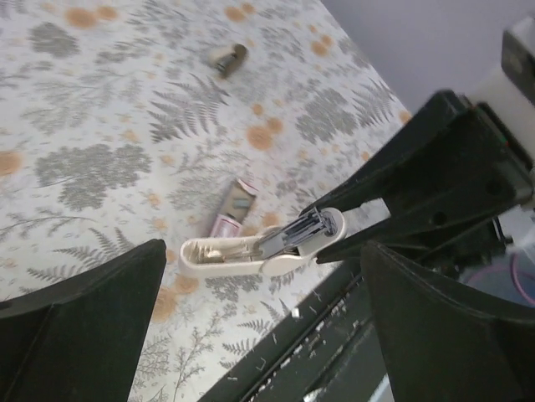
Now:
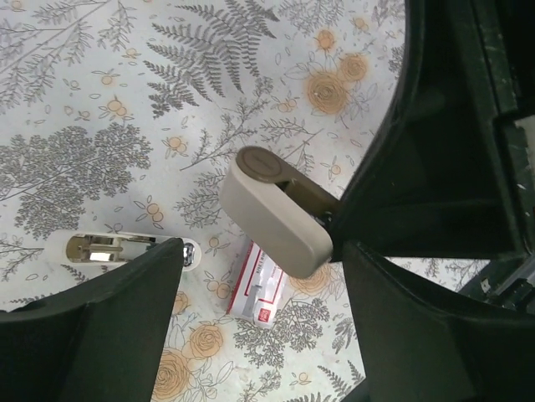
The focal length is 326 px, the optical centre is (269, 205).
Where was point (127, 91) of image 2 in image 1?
[137, 126]
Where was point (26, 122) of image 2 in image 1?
[70, 139]
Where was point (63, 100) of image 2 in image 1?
[94, 128]
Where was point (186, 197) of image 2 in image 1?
[174, 191]
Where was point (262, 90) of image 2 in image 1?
[221, 133]
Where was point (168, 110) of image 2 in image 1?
[162, 139]
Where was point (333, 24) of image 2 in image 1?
[261, 101]
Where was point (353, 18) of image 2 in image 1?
[273, 99]
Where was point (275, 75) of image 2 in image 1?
[228, 126]
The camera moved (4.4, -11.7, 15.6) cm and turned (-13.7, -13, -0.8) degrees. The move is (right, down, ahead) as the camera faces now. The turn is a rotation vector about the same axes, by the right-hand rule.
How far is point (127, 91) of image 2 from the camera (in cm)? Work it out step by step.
Same point in image 1: (137, 126)
Lens distortion: small
Corrected for the turn = (137, 126) rotated by (13.7, 13, 0.8) degrees = (211, 43)
Disparity in x = 211 − 127 = 84 px
Pixels from centre = 211 − 269 = -58 px
Depth = (focal length × move right − pixels from centre × move ahead) / disparity = (326 × 4.4 − (-58) × 15.6) / 84 = (1434.4 − (-904.8)) / 84 = 2339.2 / 84 = 27.8 cm
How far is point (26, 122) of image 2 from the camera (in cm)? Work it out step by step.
Same point in image 1: (70, 139)
Lens distortion: small
Corrected for the turn = (70, 139) rotated by (13.7, 13, 0.8) degrees = (151, 62)
Disparity in x = 151 − 26 = 125 px
Pixels from centre = 151 − 269 = -118 px
Depth = (focal length × move right − pixels from centre × move ahead) / disparity = (326 × 4.4 − (-118) × 15.6) / 125 = (1434.4 − (-1840.8)) / 125 = 3275.2 / 125 = 26.2 cm
